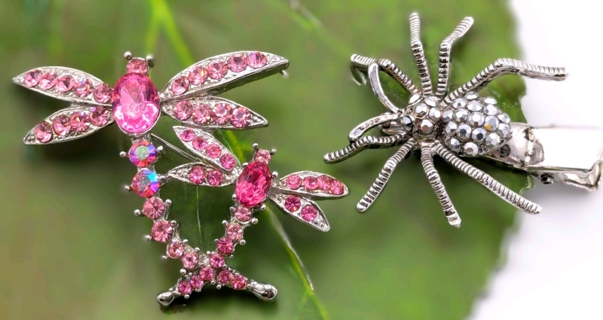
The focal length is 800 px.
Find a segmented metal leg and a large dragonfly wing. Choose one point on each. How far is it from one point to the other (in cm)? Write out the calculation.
Segmented metal leg: pixel (501, 71), depth ≈ 11.7 cm
Large dragonfly wing: pixel (222, 74), depth ≈ 11.6 cm
Difference in the image plane ≈ 4.1 cm
Depth difference = 11.7 - 11.6 = 0.1 cm
Straight-line distance = √(difference in the image plane² + depth difference²) = √(4.1² + 0.1²) = 4.1 cm
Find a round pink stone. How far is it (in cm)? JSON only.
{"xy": [135, 103], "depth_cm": 11.4}
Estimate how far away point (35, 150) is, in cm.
12.0
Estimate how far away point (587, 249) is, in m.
0.122
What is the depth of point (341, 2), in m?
0.126
